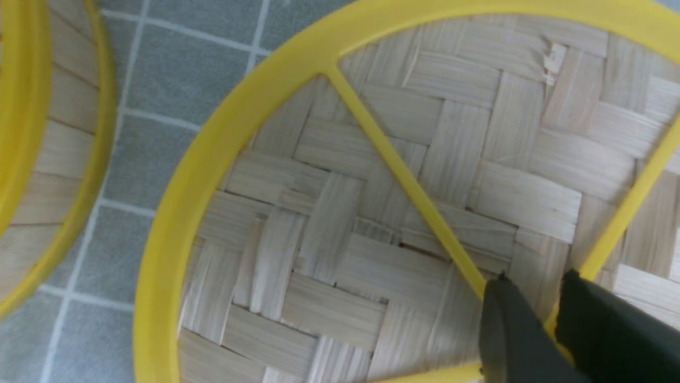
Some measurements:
### Find the distance between point [35, 47] and the camera.
a. 9 cm
b. 16 cm
c. 6 cm
b. 16 cm

### Find the distance between point [224, 71] and the camera.
a. 22 cm
b. 46 cm
a. 22 cm

### Work out which of point [44, 343] and point [54, 95] is closer to the camera.
a. point [54, 95]
b. point [44, 343]
a. point [54, 95]

### I'd like the distance from the camera to point [101, 35].
a. 21 cm
b. 12 cm
a. 21 cm

### What distance separates point [85, 281] from the camera?
a. 15 cm
b. 21 cm
b. 21 cm

### Give me the range from the camera to point [367, 62].
a. 31 cm
b. 11 cm
c. 15 cm
d. 22 cm
c. 15 cm

### How distant is point [224, 71] from point [367, 62]?
a. 5 cm
b. 10 cm
c. 14 cm
d. 7 cm
b. 10 cm

